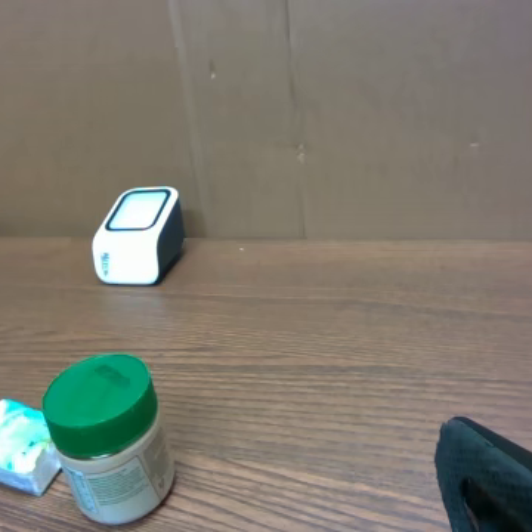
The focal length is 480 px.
the bottle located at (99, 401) range from camera - 27.3 cm.
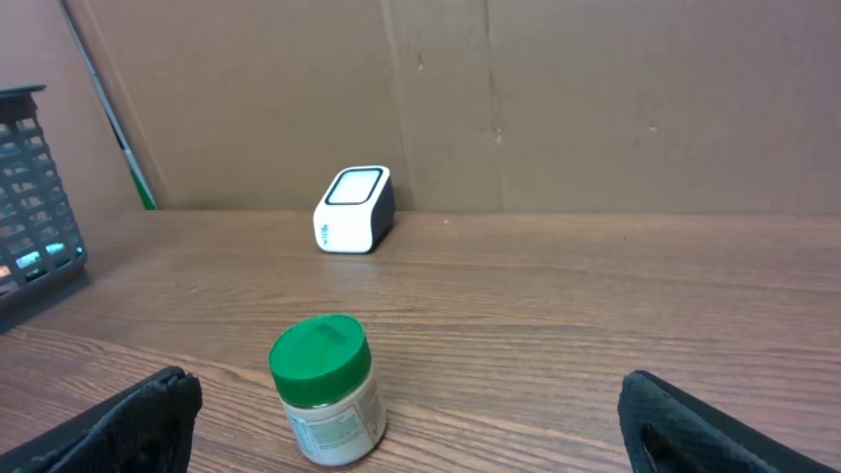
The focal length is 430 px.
the bottle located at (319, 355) range from camera - 27.5 cm.
